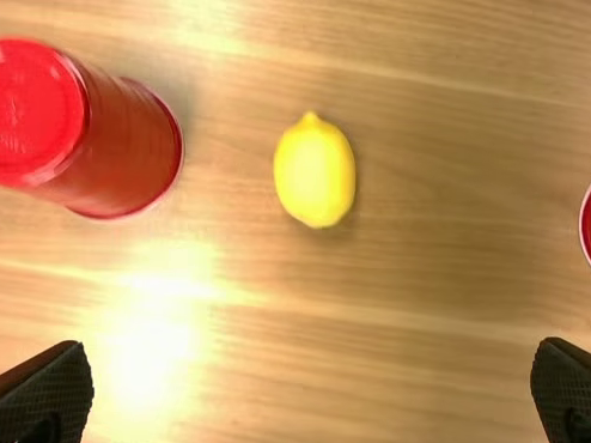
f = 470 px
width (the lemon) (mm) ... 49
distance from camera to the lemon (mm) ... 267
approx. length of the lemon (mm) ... 68
